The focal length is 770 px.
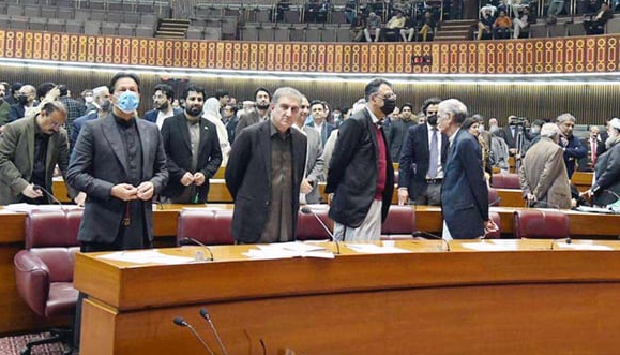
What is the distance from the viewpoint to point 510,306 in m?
4.01

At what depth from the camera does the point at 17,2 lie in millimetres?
20441

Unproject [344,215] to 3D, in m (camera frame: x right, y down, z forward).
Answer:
(0.19, 0.21, 4.25)

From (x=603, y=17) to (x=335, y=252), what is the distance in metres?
13.7

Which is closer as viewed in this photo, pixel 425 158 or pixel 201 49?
pixel 425 158

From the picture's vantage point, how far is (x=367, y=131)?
14.0 feet

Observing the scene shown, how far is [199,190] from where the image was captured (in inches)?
216

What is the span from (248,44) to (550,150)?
13641 millimetres

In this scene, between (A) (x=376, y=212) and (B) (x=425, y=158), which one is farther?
(B) (x=425, y=158)

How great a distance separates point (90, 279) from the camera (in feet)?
10.2

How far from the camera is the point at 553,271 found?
4080 millimetres

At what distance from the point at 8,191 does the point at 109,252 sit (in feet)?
6.87

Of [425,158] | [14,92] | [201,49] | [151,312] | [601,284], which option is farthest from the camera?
[201,49]

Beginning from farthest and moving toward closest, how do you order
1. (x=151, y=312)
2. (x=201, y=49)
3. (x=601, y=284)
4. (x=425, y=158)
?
(x=201, y=49) > (x=425, y=158) > (x=601, y=284) > (x=151, y=312)

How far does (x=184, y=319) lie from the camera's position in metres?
3.04

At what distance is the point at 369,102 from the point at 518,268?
1.21 m

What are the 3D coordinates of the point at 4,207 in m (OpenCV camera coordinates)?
(-1.84, 0.18, 4.67)

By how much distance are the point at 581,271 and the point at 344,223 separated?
1.30m

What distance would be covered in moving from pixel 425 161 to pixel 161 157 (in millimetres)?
2618

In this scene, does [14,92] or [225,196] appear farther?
[14,92]

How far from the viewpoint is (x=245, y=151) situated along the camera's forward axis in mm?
3873

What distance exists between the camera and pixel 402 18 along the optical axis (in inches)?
732

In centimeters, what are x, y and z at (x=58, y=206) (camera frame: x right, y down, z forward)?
(-149, 17, 459)
